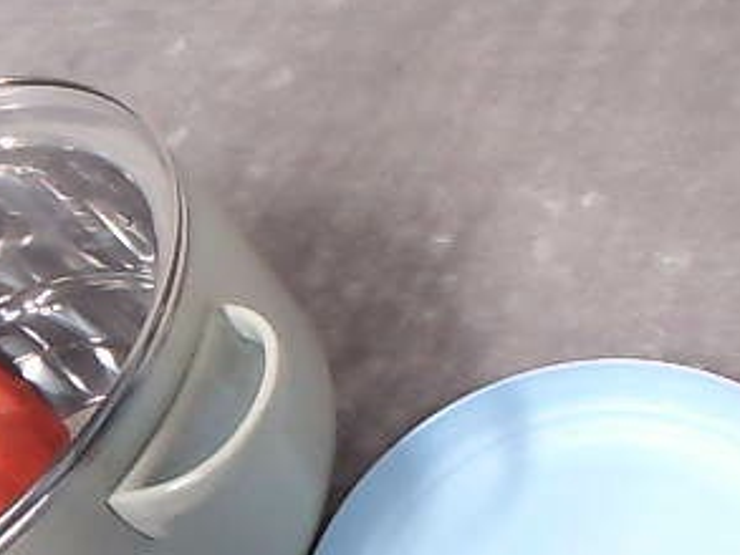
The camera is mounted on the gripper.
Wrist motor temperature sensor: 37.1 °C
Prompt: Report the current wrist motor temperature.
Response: The wrist motor temperature is 37.1 °C.

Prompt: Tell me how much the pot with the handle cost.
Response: Can't tell from the photo.

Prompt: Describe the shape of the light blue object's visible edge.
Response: Curved, like an arc.

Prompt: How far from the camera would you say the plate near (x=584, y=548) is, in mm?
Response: 385

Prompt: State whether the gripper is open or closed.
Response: Can't tell; gripper not visible.

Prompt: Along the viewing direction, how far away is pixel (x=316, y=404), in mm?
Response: 413

